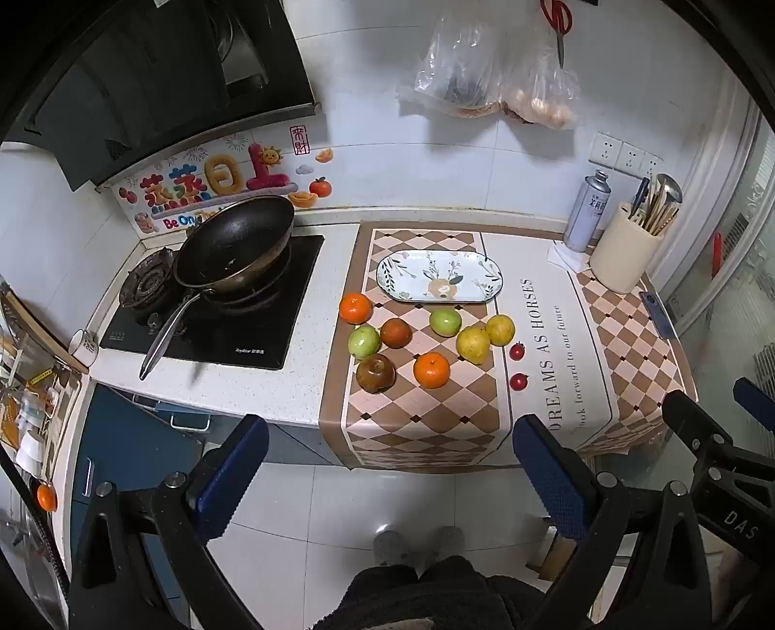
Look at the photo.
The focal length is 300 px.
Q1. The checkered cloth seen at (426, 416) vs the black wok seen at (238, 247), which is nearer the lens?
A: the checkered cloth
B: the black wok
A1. A

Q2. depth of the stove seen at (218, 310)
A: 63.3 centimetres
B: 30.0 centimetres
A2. A

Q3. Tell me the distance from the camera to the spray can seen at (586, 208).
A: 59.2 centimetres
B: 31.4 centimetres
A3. A

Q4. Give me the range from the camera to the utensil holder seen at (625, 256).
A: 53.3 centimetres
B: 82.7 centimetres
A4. A

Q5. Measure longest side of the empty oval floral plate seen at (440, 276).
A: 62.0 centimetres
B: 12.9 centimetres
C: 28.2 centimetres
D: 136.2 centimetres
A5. C

